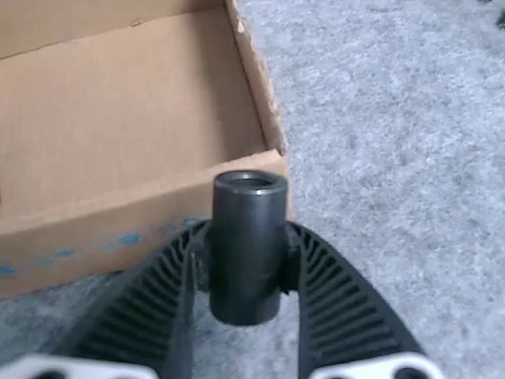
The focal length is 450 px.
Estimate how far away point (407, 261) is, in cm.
17.2
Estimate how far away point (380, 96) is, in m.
0.217
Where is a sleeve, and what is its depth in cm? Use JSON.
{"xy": [247, 206], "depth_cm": 11.0}
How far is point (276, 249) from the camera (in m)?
0.116
